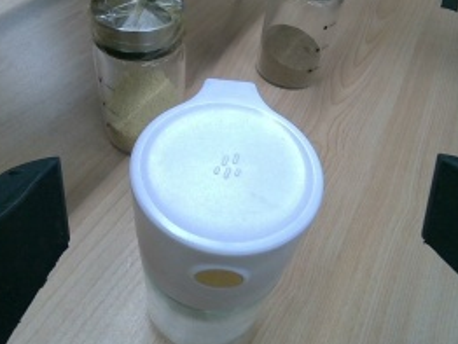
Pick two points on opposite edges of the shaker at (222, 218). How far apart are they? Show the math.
Actual size ~ 8.1 cm
Edges: (130, 166), (291, 258)
Apparent size = sqrt((291 - 130)**2 + (258 - 166)**2) = 185 px
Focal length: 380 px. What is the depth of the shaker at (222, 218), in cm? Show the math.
Distance = focal length * actual size / apparent size = 380 * 8.1 / 185 = 16.6 cm
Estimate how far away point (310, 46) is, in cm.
42.5
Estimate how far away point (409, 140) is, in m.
0.42
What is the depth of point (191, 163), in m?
0.17
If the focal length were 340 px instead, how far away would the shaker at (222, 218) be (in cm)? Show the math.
Distance = focal length * actual size / apparent size = 340 * 8.1 / 185 = 14.9 cm
